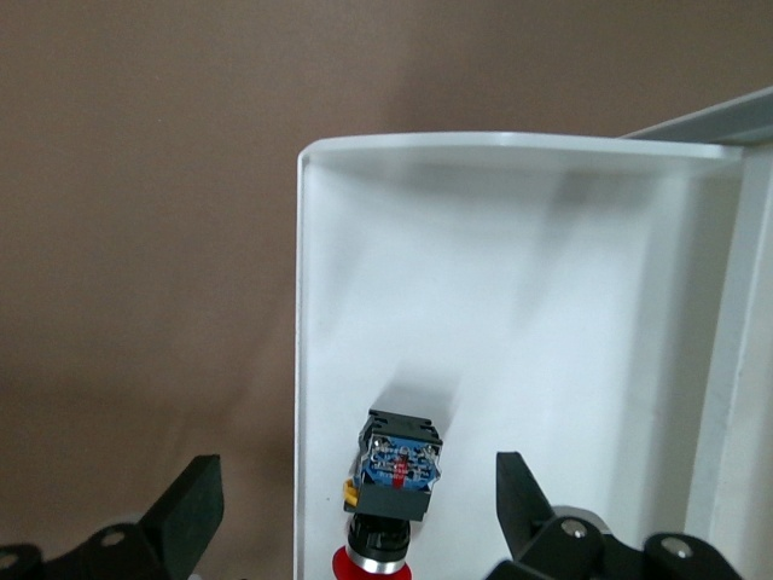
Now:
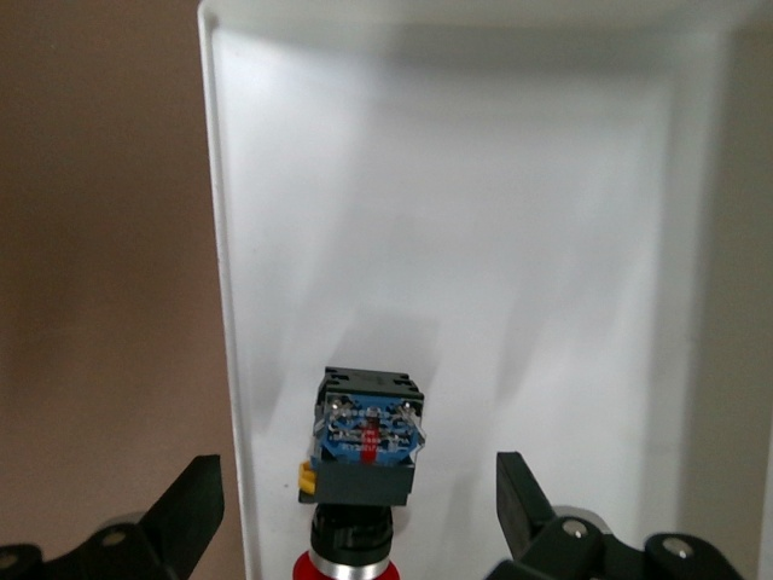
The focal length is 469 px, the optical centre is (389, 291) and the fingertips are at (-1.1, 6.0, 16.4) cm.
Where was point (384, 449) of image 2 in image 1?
[409, 478]
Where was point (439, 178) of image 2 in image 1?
[465, 276]
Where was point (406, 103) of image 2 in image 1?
[442, 222]
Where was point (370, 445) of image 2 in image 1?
[400, 474]
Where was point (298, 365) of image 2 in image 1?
[349, 407]
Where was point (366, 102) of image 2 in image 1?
[413, 220]
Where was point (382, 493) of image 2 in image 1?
[405, 510]
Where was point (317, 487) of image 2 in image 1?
[358, 501]
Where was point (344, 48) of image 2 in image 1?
[398, 181]
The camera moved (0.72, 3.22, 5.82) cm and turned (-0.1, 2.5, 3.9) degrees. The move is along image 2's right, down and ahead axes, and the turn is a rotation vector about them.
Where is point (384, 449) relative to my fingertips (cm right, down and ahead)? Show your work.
Match in image 1: (409, 478)
Lens distortion: small
With the camera's turn undone = (409, 478) rotated by (0.1, -2.5, -3.9) degrees = (401, 476)
Shift in y = 476 - 449 = 27 px
Pixels from centre = 476 - 291 = 185 px
Depth = (focal length * move down - pixels from centre * move ahead) / shift = (469 * 3.22 - 185 * 5.82) / 27 = (1510.18 - 1076.7) / 27 = 433.48 / 27 = 16.1 cm
Right of the camera = (x - centre x) * depth / focal length = (384 - 389) * 16.1 / 469 = -0.2 cm
Down from the camera = (y - centre y) * depth / focal length = (449 - 291) * 16.1 / 469 = 5.4 cm
Offset = (right, down, depth) - fingertips = (-0.2, 5.4, 16.1) - (-1.1, 6.0, 16.4) = (0.9, -0.6, -0.3) cm
Between the fingers? yes
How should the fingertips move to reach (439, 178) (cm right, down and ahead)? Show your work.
Match in image 1: (465, 276)
Lens distortion: small
With the camera's turn undone = (465, 276) rotated by (0.1, -2.5, -3.9) degrees = (443, 271)
Shift in y = 271 - 178 = 93 px
Pixels from centre = 271 - 291 = -20 px
Depth = (focal length * move down - pixels from centre * move ahead) / shift = (469 * 3.22 - (-20) * 5.82) / 93 = (1510.18 - (-116.4)) / 93 = 1626.58 / 93 = 17.5 cm
Right of the camera = (x - centre x) * depth / focal length = (439 - 389) * 17.5 / 469 = 1.9 cm
Down from the camera = (y - centre y) * depth / focal length = (178 - 291) * 17.5 / 469 = -4.2 cm
Offset = (right, down, depth) - fingertips = (1.9, -4.2, 17.5) - (-1.1, 6.0, 16.4) = (3.0, -10.2, 1.1) cm
Between the fingers? no
